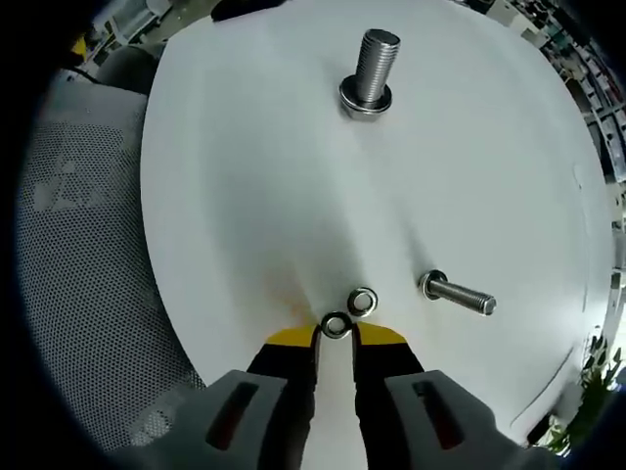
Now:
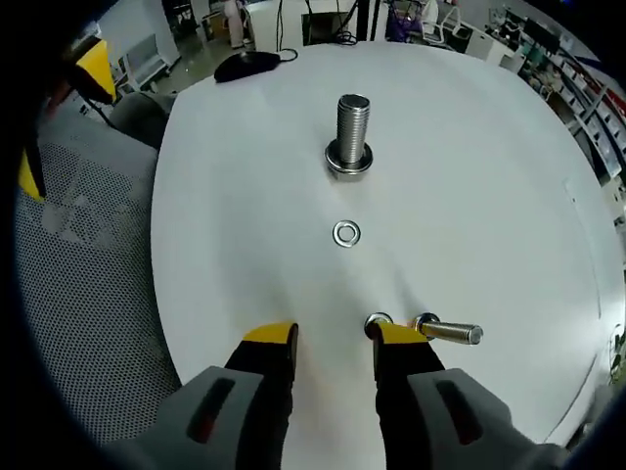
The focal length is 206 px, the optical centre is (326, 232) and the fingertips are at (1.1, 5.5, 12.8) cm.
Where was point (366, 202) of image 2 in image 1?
[381, 145]
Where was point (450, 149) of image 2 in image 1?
[469, 103]
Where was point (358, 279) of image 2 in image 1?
[368, 231]
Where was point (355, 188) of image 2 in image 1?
[370, 129]
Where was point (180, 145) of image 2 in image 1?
[173, 87]
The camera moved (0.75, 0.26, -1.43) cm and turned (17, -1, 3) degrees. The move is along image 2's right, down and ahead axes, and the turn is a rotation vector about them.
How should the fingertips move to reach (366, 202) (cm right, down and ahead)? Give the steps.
Same point in image 1: (381, 145)
Lens distortion: too large to triangulate
Depth ≈ 15.5 cm
Right of the camera = (x − centre x) × depth ÷ focal length = (366 − 326) × 15.5 ÷ 206 = 3.0 cm
Down from the camera = (y − centre y) × depth ÷ focal length = (202 − 232) × 15.5 ÷ 206 = -2.3 cm
From the fingertips = (right, down, depth) − fingertips = (3.0, -2.3, 15.5) − (1.1, 5.5, 12.8) = (1.9, -7.8, 2.7) cm
Is that point where the fingertips would close? no
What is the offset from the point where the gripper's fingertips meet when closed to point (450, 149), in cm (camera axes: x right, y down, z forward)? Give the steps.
Same point in image 1: (469, 103)
Lens distortion: too large to triangulate
Depth ≈ 17.7 cm
Right of the camera ≈ 13.2 cm
Down from the camera ≈ -8.8 cm
From the fingertips = (right, down, depth) − fingertips = (13.2, -8.8, 17.7) − (1.1, 5.5, 12.8) = (12.1, -14.3, 4.9) cm
Is that point where the fingertips would close? no
